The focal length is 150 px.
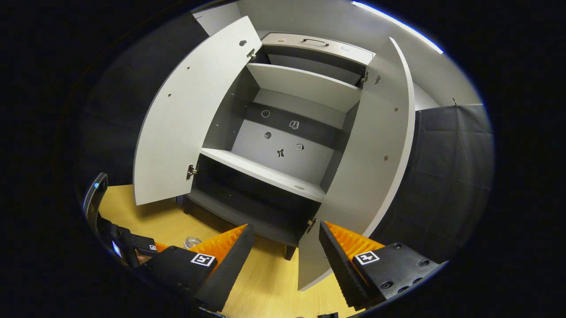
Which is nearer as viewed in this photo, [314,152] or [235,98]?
[235,98]

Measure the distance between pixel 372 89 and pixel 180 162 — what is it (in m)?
0.636

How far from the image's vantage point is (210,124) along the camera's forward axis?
0.444 m

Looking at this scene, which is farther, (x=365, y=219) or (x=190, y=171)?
(x=190, y=171)

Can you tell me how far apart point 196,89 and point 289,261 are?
771 mm

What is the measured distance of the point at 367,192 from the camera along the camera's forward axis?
0.196 m

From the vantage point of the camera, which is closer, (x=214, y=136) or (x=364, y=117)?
(x=364, y=117)

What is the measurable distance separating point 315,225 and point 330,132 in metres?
0.480

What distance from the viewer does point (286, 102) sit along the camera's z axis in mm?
663

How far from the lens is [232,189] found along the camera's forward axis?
2.258ft

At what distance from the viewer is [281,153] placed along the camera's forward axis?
0.671m

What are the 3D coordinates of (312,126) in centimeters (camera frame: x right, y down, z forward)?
(13.7, -20.0, 65.2)

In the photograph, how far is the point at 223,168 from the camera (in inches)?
26.70

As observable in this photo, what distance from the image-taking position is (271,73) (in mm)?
490

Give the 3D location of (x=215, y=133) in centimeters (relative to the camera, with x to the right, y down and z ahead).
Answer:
(-27.2, -13.0, 50.0)

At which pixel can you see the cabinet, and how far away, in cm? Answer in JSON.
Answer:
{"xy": [283, 145], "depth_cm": 67.0}

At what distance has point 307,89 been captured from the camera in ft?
1.818

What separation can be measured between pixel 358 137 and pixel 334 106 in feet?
1.226
